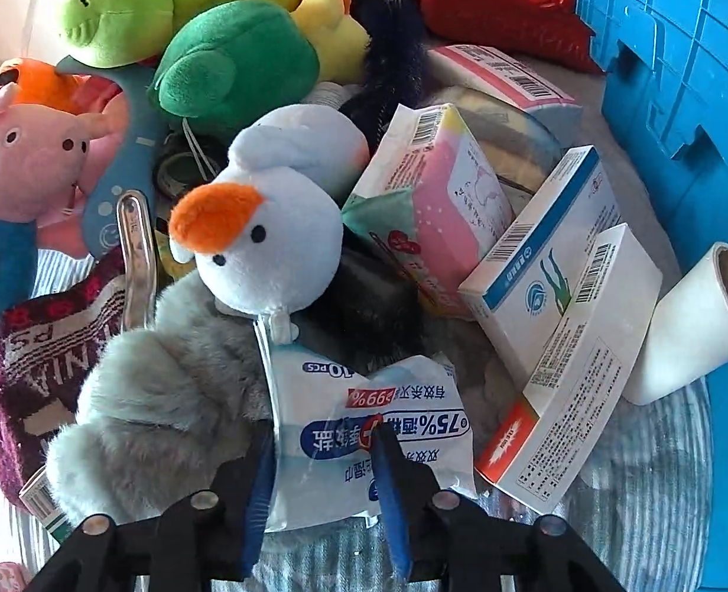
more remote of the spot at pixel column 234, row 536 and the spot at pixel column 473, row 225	The spot at pixel column 473, row 225
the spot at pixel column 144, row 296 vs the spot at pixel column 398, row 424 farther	The spot at pixel column 144, row 296
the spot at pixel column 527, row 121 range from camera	17.9cm
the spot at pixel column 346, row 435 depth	11.3cm
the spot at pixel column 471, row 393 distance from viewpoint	17.2cm
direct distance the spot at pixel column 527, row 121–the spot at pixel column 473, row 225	9.1cm
